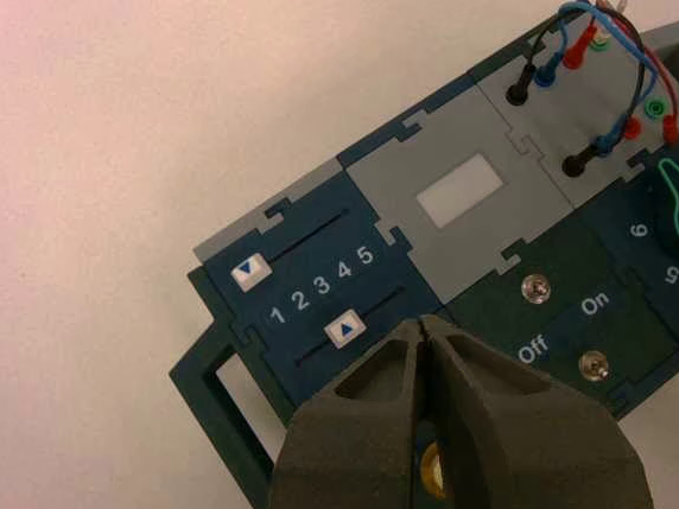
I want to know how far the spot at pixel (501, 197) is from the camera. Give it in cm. 29.8 centimeters
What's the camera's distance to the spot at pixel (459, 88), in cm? 31.2 centimeters
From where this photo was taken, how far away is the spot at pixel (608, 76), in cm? 30.8 centimeters
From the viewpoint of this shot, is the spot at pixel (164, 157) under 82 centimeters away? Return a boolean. true
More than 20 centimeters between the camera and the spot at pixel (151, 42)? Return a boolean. true
